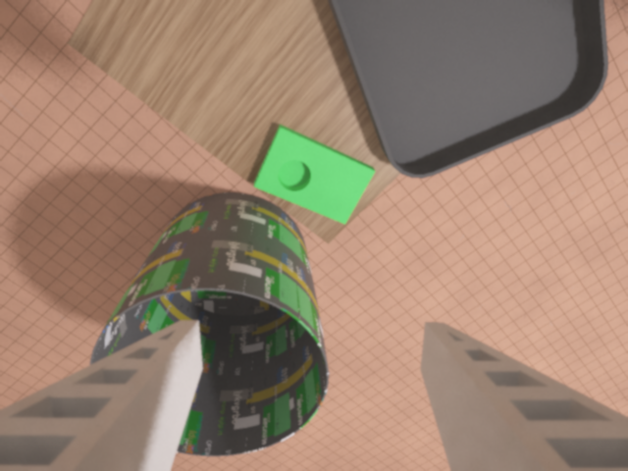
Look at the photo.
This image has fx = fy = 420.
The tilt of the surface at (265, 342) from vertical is 3°.
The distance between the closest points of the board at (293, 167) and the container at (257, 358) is 0.009 metres.
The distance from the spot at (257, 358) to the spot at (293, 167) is 0.146 metres.
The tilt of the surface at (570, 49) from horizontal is 0°.
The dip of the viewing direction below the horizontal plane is 61°.
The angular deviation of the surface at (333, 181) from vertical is 90°.
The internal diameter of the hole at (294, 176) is 0.023 metres.
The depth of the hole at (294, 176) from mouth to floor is 0.008 metres.
